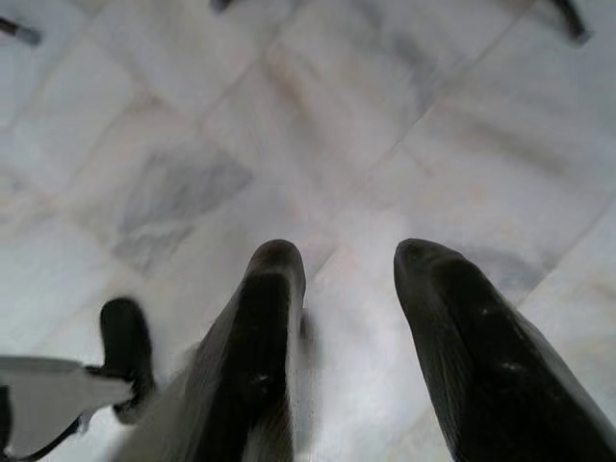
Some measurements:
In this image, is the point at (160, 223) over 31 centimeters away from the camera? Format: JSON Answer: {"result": true}
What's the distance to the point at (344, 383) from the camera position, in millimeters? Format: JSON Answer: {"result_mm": 618}
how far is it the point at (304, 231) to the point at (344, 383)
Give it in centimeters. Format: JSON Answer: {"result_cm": 25.1}
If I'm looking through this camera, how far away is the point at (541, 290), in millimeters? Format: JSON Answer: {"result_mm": 632}
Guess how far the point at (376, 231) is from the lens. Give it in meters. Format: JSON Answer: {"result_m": 0.646}
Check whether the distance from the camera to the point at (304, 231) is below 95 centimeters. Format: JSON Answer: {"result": true}
